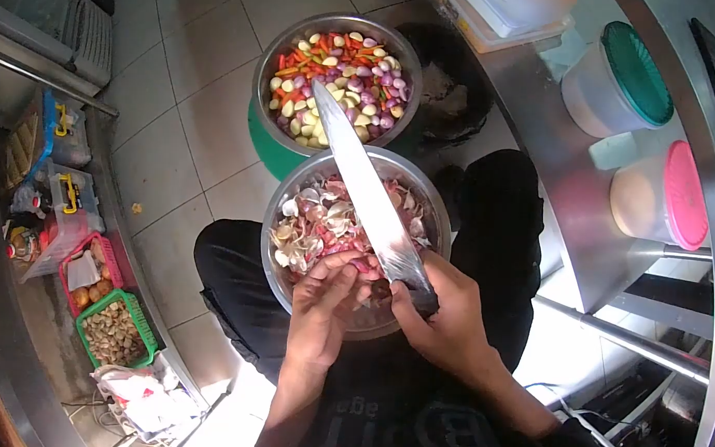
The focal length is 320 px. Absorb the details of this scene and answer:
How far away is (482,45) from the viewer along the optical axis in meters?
0.634

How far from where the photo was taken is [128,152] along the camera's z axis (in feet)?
3.614

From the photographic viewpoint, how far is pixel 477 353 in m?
0.294

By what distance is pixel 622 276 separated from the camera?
0.673 m

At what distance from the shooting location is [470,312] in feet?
0.941

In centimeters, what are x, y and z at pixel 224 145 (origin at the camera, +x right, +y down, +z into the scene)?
(-49.7, -29.5, 109.2)

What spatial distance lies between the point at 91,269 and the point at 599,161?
5.340ft

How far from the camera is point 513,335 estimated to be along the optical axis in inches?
17.91

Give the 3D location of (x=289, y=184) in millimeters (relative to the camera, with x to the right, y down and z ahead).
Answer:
(-109, -63, 501)

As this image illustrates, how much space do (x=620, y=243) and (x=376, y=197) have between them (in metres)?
0.838

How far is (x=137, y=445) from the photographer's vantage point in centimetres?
92.1

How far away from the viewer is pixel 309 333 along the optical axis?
0.342 m

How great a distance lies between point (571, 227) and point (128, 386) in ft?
4.844

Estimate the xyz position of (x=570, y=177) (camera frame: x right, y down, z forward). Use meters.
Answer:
(0.563, -0.127, 0.699)

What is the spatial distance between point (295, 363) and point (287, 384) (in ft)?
0.110

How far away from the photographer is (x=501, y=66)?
0.682 m
